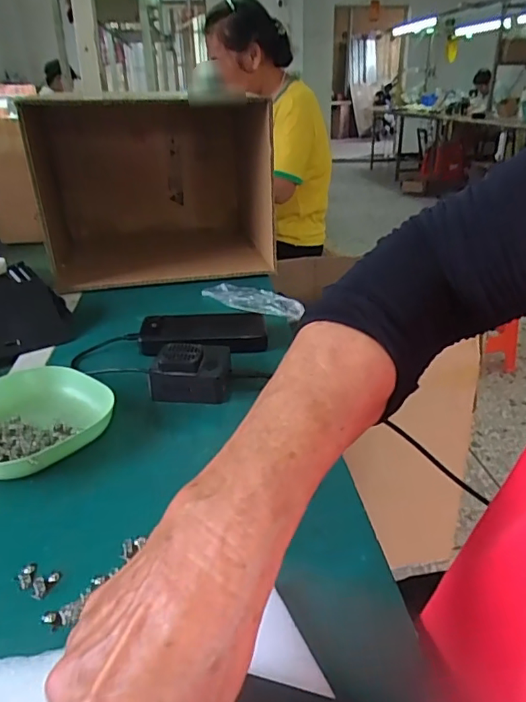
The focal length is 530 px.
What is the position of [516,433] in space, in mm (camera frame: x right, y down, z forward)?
(820, 268, 1703)

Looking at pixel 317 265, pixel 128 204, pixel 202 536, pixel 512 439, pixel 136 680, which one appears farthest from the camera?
pixel 512 439

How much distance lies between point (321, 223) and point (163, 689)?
1.577 m

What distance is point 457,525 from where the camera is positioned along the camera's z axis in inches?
52.58

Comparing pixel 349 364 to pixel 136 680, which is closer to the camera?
pixel 136 680

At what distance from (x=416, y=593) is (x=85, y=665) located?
1.300 feet

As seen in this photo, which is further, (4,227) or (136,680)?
(4,227)

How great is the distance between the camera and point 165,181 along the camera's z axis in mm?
1088

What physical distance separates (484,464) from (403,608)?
1361mm

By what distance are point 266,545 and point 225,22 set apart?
4.602ft

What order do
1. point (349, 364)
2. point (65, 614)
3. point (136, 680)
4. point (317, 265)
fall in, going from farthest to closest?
point (317, 265) > point (65, 614) > point (349, 364) > point (136, 680)

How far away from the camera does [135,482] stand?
0.438m

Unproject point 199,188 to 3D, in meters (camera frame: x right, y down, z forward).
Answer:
(-0.139, -0.356, 1.149)

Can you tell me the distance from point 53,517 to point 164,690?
0.817 ft

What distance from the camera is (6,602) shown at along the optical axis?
13.20 inches

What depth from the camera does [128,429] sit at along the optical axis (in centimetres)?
50.4

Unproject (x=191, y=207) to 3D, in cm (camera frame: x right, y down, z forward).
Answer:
(-15.9, -31.9, 116.9)

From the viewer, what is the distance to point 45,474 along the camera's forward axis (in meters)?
0.438

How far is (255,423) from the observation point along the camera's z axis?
0.802ft

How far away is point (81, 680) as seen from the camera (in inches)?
7.50

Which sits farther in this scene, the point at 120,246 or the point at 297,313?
the point at 120,246

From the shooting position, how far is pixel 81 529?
390 mm

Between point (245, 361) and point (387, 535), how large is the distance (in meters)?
0.892
